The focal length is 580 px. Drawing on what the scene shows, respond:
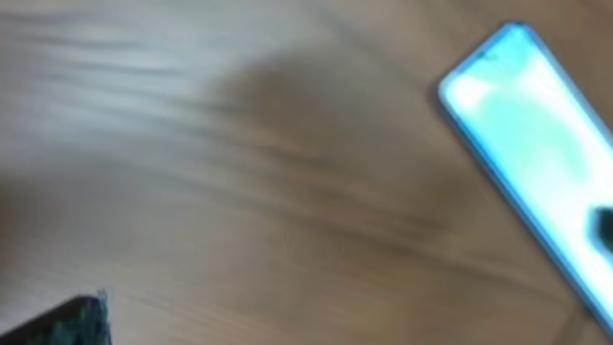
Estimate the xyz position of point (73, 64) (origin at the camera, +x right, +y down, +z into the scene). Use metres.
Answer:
(-0.130, -0.062, 0.348)

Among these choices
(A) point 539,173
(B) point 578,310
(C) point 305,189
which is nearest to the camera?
(A) point 539,173

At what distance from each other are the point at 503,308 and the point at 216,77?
0.32 metres

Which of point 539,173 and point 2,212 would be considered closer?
point 539,173

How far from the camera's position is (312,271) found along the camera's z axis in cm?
42.7

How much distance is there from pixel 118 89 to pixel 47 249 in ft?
0.33

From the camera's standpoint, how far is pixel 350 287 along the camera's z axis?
44.1cm

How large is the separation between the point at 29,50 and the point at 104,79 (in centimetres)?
4.0

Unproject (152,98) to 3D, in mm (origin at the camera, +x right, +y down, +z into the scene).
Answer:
(-92, -46, 367)

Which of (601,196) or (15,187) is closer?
(601,196)

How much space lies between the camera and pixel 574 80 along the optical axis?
1.663 ft

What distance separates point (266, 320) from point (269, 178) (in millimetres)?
99

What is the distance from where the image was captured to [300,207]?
16.36 inches

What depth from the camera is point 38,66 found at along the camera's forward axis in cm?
34.2

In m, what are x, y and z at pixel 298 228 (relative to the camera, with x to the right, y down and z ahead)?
(-0.004, 0.039, 0.417)

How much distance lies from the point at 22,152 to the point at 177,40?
0.11 m

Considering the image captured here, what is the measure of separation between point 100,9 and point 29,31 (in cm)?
3.8

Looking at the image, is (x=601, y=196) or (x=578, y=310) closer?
(x=601, y=196)

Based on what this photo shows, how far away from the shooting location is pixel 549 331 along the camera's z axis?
0.54 meters

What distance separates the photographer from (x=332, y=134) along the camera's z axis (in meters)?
0.42

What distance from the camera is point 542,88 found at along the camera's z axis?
249 millimetres

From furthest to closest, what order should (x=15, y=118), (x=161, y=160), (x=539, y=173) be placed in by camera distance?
1. (x=161, y=160)
2. (x=15, y=118)
3. (x=539, y=173)

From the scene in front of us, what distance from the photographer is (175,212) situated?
0.38m
